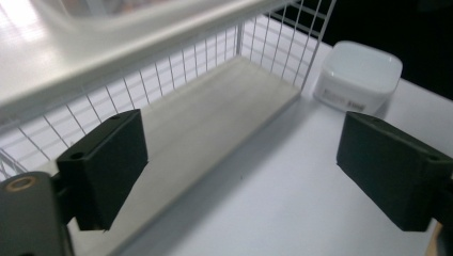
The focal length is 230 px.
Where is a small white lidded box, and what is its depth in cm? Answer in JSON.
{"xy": [358, 75], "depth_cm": 36.0}
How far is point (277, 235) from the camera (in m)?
0.263
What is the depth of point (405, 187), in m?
0.069
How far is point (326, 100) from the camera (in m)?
0.400
